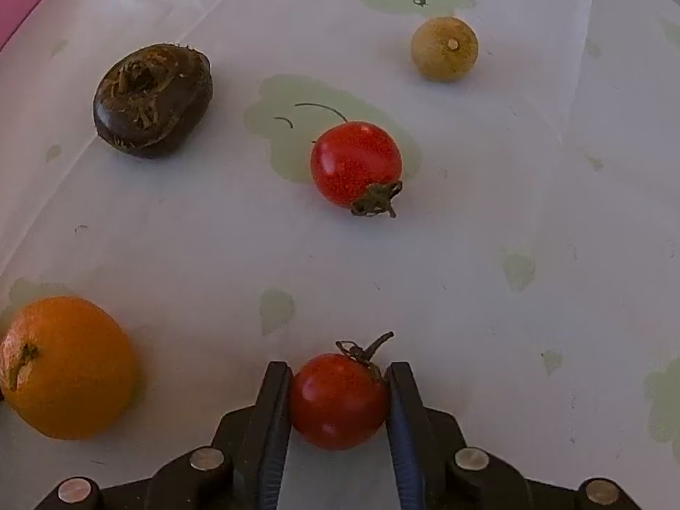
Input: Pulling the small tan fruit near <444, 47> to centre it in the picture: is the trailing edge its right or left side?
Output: Right
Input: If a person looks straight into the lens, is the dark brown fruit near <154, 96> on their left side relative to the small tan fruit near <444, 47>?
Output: No
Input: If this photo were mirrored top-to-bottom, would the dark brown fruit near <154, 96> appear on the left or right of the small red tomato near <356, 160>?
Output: Left
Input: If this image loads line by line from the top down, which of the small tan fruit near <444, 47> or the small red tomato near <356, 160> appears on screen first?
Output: The small tan fruit
